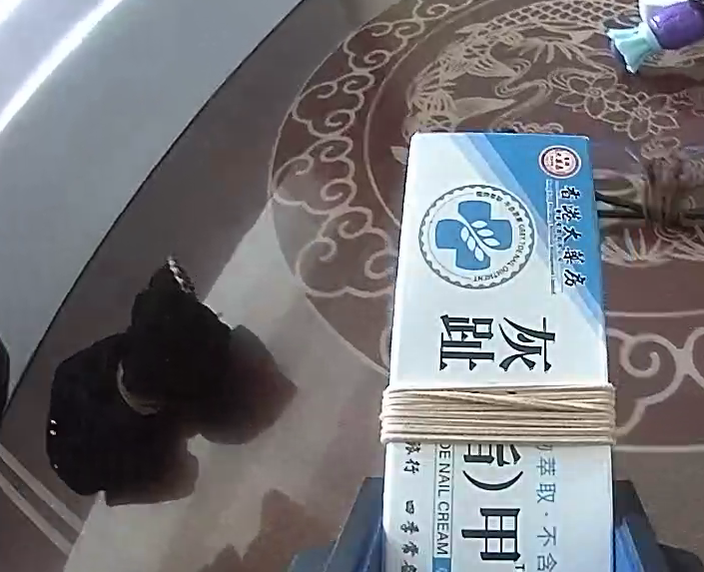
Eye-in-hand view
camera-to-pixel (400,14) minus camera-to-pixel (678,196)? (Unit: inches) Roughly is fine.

It's 6 inches deeper.

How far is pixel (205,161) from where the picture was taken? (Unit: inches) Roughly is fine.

Estimated at 14 inches.

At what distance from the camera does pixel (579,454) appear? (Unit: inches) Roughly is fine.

About 4 inches from the camera.

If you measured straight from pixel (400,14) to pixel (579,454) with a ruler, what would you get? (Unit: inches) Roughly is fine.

13 inches

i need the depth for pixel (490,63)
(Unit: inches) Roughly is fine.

About 12 inches.

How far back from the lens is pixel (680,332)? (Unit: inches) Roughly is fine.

Roughly 7 inches.

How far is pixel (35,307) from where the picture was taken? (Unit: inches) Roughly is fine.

13 inches or so.

